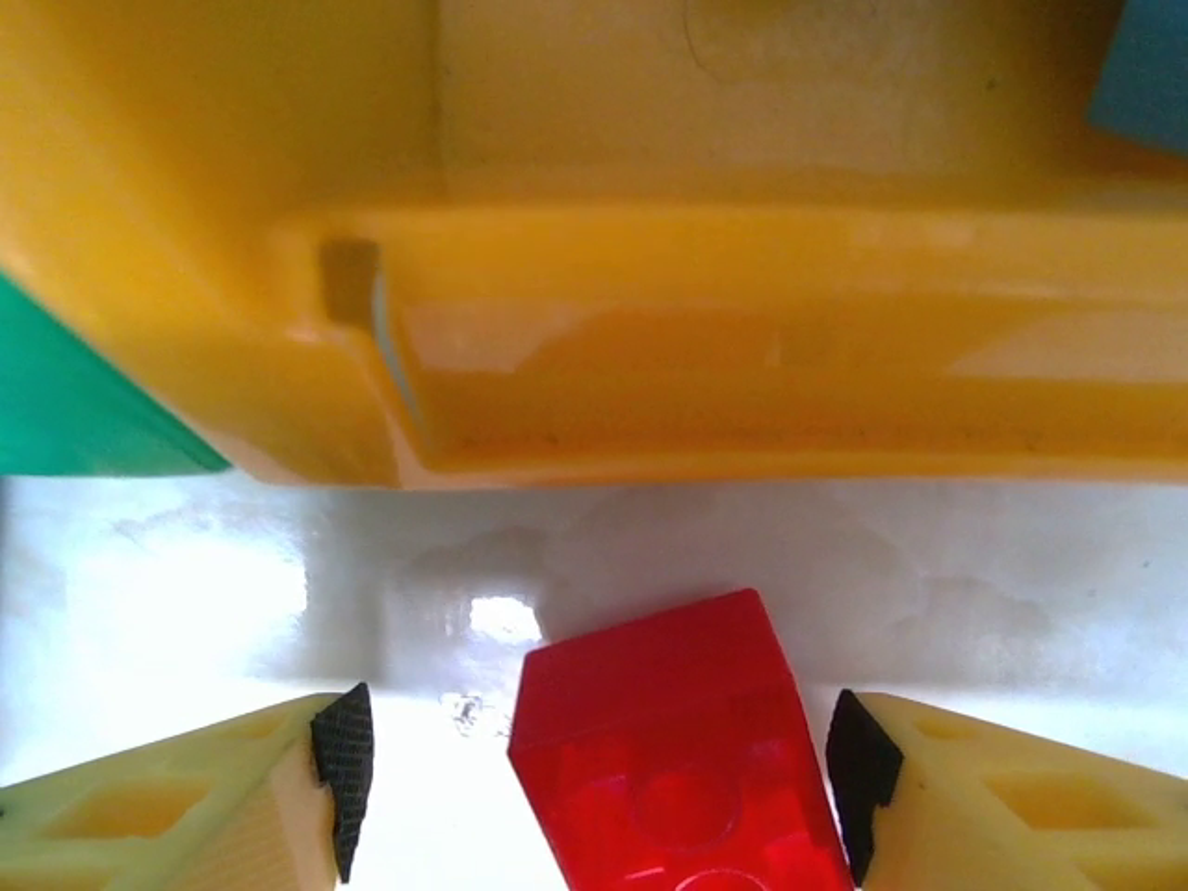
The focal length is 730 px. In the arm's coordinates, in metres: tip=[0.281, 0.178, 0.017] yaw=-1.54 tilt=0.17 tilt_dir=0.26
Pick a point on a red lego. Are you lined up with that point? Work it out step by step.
Red lego: pixel (678, 752)
Spot straight below the gripper: (599, 729)
Gap right in the image ~ 0.009 m
Gap up in the image ~ 0.009 m (measured parallel to the ground, though from here the point appears below the landing spot)
Image right, in the arm's axes = (cos(yaw), sin(yaw)) = (cos(-1.54), sin(-1.54)) = (0.031, -1.000)
Image up, in the arm's axes = (-sin(yaw), cos(yaw)) = (1.000, 0.031)
Move = gap right * image right + gap up * image up = 0.009 * (0.031, -1.000) + 0.009 * (1.000, 0.031) = (0.009, -0.009) m
New position = tip + move = (0.281, 0.178) + (0.009, -0.009) = (0.290, 0.169) m
Length of the move = sqrt(0.009**2 + (-0.009)**2) = 0.013 m
Lined up (within 0.02 m)? 0.013 < 0.02, so yes
